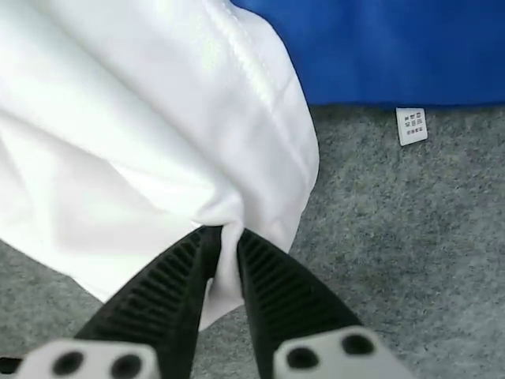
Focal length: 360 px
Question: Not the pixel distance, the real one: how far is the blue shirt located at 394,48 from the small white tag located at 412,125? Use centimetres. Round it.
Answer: 4

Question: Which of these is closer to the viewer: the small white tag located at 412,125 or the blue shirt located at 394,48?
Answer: blue shirt

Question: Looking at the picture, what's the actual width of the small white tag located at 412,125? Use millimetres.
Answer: 13

